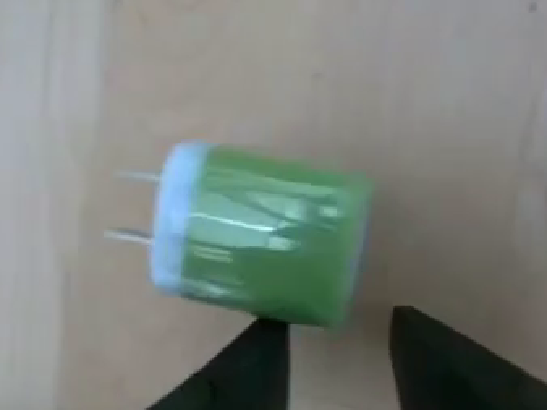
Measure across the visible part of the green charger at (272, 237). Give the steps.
Real size ≈ 3.3 cm
Opposite edges: (156, 212), (360, 257)
Apparent size = √((360 - 156)² + (257 - 212)²) = 209 px
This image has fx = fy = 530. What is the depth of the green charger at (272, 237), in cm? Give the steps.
Distance from the camera = focal length × real size / apparent size = 530 × 3.3 / 209 = 8.4 cm
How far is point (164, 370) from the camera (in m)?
0.119
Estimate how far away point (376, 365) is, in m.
0.108
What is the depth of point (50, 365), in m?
0.126
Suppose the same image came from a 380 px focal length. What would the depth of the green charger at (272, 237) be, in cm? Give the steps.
Distance from the camera = focal length × real size / apparent size = 380 × 3.3 / 209 = 6.0 cm
